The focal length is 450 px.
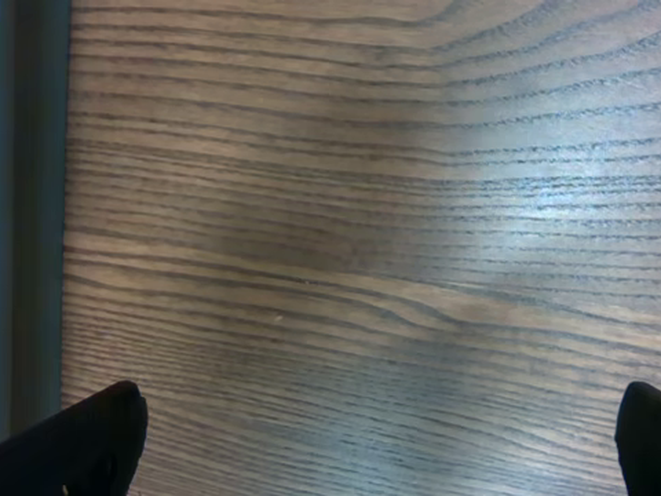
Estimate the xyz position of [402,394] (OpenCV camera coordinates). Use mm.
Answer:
(30, 60, 181)

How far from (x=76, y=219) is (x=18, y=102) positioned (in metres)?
0.056

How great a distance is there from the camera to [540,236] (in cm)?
16.1

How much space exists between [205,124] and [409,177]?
8.6cm

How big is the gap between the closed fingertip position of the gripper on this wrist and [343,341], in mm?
90

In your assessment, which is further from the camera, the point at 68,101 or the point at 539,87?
the point at 68,101

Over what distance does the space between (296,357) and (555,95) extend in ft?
0.471

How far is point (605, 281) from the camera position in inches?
6.21

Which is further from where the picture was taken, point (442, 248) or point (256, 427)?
point (256, 427)

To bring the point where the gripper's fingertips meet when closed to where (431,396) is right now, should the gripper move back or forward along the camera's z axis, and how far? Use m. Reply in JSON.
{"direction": "forward", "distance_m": 0.083}

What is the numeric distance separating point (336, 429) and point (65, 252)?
142 millimetres

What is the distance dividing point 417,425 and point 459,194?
0.095m

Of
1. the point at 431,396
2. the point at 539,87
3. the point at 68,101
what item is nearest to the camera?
the point at 539,87

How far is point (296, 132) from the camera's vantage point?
0.179 metres

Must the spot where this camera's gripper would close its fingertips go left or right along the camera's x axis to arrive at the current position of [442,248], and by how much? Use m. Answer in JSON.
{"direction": "right", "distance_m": 0.035}

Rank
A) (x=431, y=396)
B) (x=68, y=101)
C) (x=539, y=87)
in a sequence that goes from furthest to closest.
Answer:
(x=68, y=101) > (x=431, y=396) > (x=539, y=87)

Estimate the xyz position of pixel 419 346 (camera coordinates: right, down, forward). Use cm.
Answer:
(3.6, 4.0, 17.7)

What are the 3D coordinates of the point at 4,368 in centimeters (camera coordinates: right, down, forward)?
(-11.7, 4.3, 17.2)

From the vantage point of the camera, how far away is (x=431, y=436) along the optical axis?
0.180 metres

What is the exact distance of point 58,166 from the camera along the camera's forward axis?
0.645 feet

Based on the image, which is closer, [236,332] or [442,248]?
[442,248]

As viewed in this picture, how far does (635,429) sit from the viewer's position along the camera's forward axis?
0.249 feet

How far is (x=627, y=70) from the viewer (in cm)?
14.8

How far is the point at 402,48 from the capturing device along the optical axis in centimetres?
16.6

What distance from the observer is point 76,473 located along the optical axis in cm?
7.9

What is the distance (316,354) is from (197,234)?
2.78 inches

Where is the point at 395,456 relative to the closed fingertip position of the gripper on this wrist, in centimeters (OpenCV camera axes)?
(1.9, 5.3, 9.0)
